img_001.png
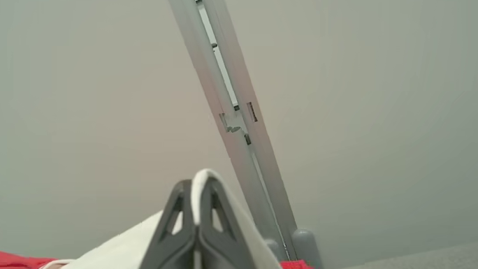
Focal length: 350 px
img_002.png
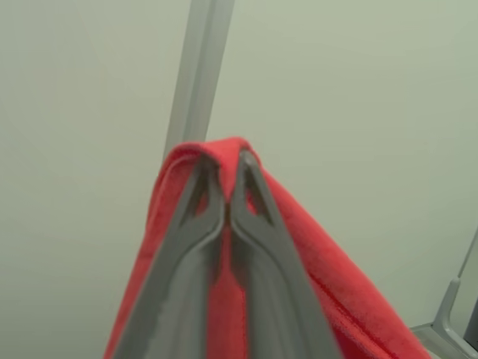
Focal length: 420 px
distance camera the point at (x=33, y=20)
19.7 inches

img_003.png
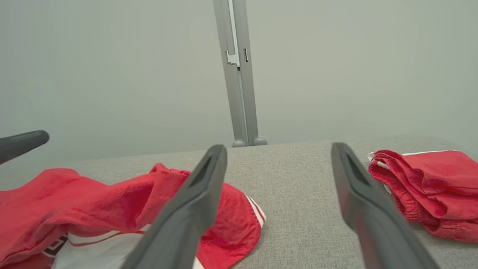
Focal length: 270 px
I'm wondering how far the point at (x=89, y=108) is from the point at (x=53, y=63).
5.6 inches

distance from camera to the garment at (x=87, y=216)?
8.6 inches

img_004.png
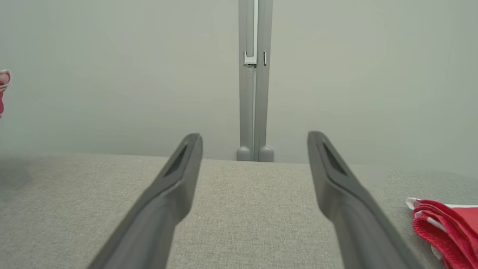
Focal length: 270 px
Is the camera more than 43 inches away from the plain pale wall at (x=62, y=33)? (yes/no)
No

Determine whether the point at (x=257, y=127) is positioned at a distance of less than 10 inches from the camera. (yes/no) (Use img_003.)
No

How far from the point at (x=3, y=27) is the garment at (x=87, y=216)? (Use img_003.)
30.5 inches

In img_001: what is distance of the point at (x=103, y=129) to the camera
24.2 inches

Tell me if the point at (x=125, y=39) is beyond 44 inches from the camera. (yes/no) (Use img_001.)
No

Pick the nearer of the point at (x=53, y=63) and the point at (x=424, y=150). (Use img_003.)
The point at (x=424, y=150)

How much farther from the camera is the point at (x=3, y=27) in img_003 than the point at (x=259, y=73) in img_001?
5.5 inches

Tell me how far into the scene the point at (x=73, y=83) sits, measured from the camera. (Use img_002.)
22.1 inches

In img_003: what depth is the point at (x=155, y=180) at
9.5 inches

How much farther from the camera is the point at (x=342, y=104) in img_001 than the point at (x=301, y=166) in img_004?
4.9 inches

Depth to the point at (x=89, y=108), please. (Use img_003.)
31.1 inches

